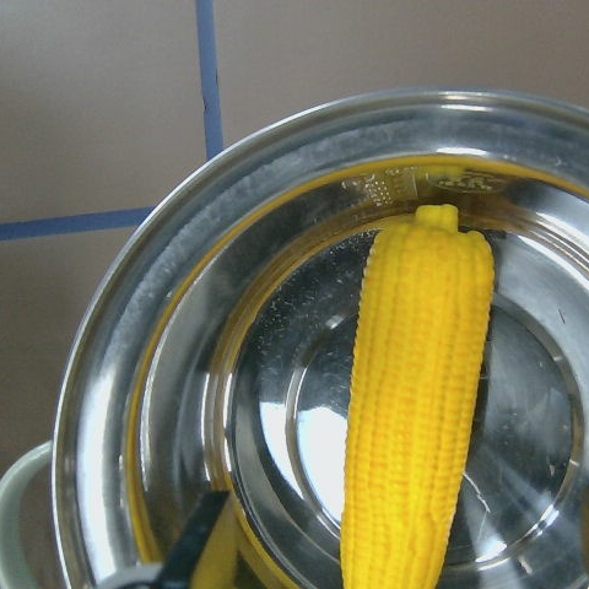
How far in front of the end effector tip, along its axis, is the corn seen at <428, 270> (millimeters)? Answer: 65mm
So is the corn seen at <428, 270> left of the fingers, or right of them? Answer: right
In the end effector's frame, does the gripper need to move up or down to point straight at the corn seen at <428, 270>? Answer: up
